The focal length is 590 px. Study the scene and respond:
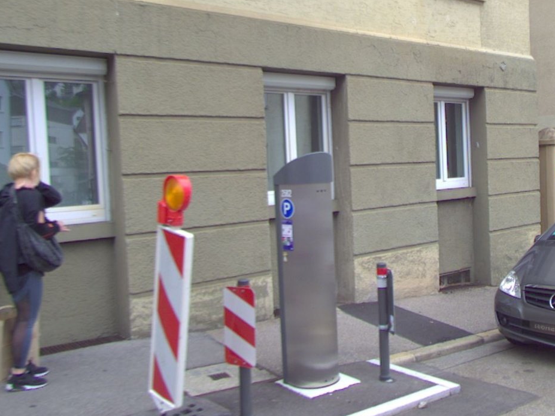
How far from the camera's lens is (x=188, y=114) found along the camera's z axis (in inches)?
232

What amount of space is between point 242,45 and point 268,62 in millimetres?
325

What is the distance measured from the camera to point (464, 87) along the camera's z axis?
8517 millimetres

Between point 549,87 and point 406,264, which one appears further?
point 549,87

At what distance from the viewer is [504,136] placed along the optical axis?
344 inches

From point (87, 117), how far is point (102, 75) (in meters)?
0.49

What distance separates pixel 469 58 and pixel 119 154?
17.0 feet

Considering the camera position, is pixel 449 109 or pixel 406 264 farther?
pixel 449 109

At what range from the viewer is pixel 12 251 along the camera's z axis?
14.4 feet

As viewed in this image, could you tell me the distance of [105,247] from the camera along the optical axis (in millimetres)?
5803

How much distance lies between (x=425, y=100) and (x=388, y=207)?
60.6 inches

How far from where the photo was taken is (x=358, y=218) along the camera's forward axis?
7130mm

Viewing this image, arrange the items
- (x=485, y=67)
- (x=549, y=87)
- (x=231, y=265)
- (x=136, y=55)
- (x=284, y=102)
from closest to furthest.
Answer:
(x=136, y=55) < (x=231, y=265) < (x=284, y=102) < (x=485, y=67) < (x=549, y=87)

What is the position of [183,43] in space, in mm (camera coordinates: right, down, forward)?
(-888, -1519, 5811)

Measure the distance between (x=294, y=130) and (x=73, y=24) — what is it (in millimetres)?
3011

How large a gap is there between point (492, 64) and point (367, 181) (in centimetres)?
305

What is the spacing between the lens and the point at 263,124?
7.23 meters

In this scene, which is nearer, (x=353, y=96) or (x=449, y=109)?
(x=353, y=96)

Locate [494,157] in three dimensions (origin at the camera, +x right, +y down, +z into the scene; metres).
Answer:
(3.26, -0.73, 8.63)

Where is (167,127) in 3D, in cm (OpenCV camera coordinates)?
(-102, -74, 577)

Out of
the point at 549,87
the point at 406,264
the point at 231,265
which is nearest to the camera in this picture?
the point at 231,265

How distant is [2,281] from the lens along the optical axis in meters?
4.48

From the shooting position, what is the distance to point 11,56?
522 centimetres
